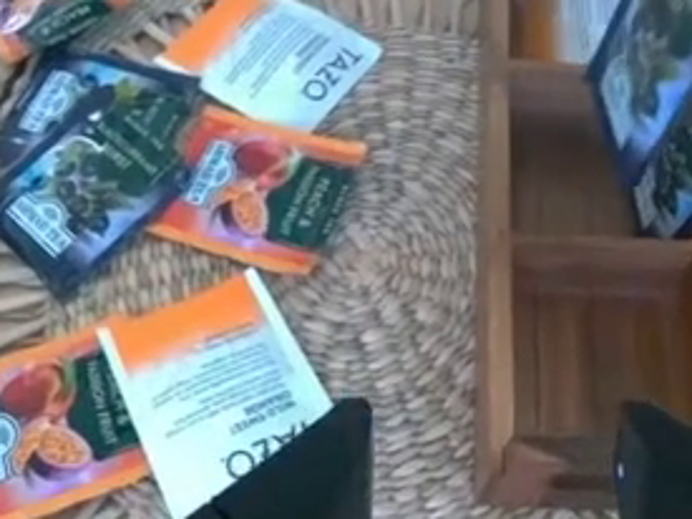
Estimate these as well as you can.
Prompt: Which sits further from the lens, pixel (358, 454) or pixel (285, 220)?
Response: Pixel (285, 220), by depth.

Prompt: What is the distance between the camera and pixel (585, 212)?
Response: Close to 32.8 centimetres.

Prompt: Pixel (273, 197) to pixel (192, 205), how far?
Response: I get 3.3 centimetres.

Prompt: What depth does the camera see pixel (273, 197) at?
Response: The camera is 34.3 centimetres from pixel (273, 197).

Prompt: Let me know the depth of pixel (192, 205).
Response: That's 34.6 centimetres.

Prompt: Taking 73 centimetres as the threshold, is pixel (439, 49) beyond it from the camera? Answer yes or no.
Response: No.

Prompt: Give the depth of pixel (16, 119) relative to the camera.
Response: That's 37.5 centimetres.

